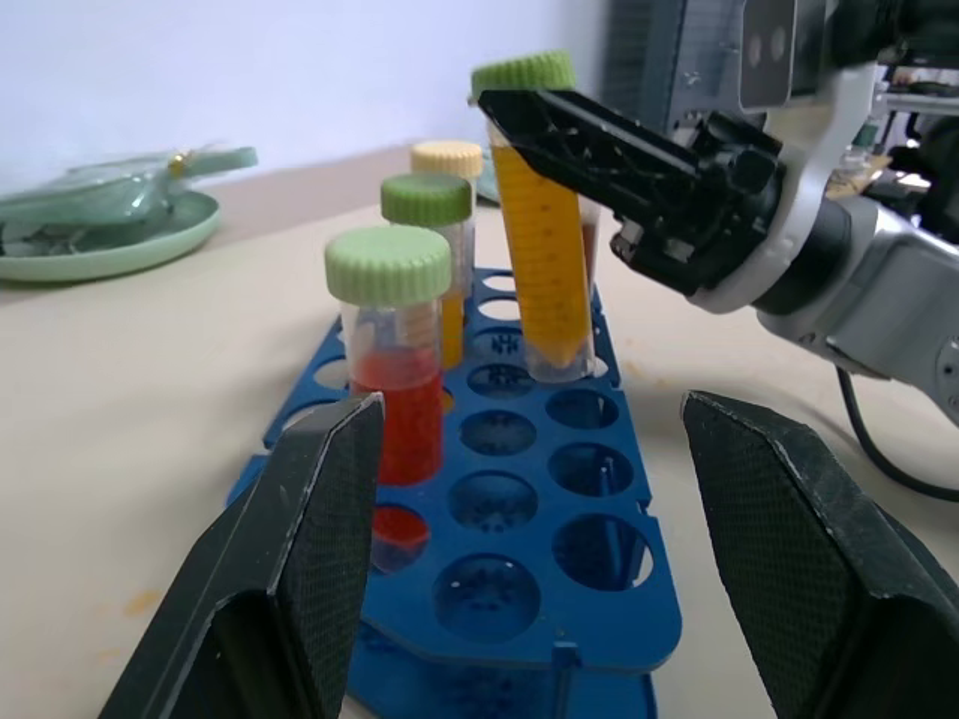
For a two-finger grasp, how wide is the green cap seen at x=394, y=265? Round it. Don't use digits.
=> Three centimetres
